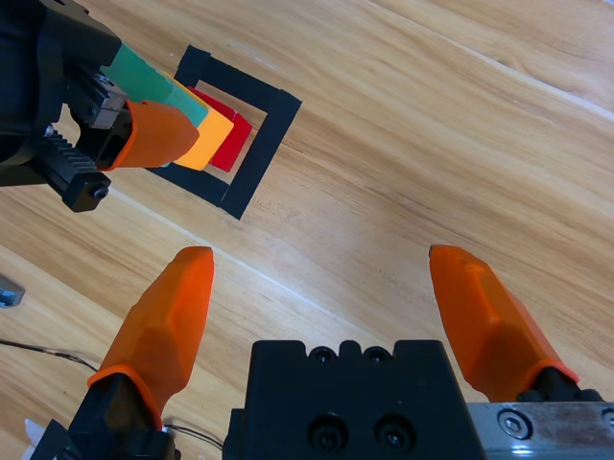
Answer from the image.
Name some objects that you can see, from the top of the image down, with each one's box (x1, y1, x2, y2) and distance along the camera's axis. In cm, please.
1. orange block: [164, 73, 234, 170]; 22.8 cm
2. red block: [189, 87, 252, 172]; 27.5 cm
3. gray metal part: [0, 275, 25, 308]; 30.9 cm
4. gray metal part: [467, 402, 614, 460]; 6.9 cm

